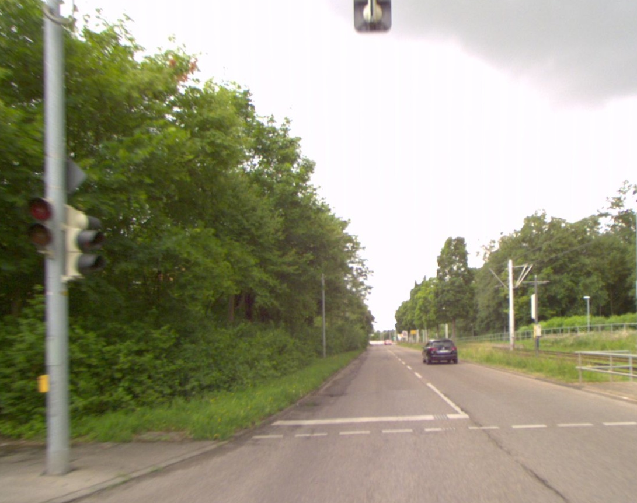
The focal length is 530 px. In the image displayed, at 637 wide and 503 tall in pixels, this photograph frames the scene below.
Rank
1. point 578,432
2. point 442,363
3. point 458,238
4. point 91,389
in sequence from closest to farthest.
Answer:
point 578,432, point 91,389, point 442,363, point 458,238

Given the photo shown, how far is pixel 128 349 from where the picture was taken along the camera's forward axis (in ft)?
33.0

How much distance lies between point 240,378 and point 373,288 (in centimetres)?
3750

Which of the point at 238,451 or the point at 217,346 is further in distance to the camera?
the point at 217,346

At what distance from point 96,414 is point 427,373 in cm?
1708

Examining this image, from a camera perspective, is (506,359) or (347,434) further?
(506,359)

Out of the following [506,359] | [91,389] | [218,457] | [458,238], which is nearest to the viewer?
[218,457]

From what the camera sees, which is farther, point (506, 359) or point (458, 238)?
point (458, 238)

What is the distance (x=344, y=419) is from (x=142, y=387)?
390 centimetres

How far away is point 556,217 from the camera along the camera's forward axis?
7420cm

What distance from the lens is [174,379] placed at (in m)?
11.0

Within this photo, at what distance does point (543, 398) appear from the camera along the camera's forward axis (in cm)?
1273

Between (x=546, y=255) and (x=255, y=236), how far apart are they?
61.8 metres

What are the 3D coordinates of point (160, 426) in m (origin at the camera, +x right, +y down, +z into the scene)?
(-2.66, 3.00, 9.12)

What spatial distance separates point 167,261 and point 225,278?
2787 mm

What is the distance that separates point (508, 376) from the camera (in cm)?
2028

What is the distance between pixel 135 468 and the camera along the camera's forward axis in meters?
7.10

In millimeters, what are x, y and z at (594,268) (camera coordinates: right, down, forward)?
(37968, 2099, 69518)

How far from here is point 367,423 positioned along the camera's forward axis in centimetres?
975

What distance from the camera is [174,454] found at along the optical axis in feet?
25.8

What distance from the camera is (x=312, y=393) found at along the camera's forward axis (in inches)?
584

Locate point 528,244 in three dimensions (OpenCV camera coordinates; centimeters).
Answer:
(2925, -114, 7188)

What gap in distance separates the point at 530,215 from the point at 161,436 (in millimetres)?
73817
